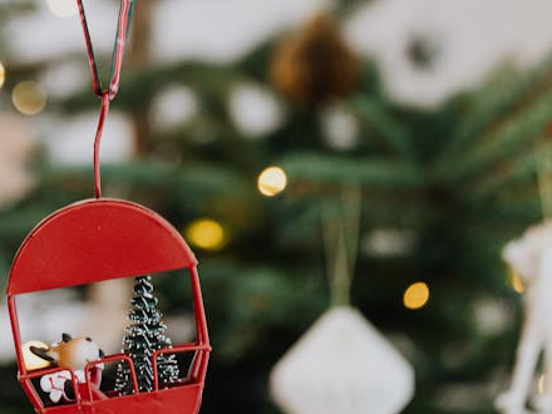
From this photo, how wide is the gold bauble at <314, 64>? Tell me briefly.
2.2 inches
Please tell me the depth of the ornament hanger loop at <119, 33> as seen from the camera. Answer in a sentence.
The camera is 28.9 inches from the ornament hanger loop at <119, 33>.
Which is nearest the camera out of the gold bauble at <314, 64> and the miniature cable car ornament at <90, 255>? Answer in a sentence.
The miniature cable car ornament is in front.
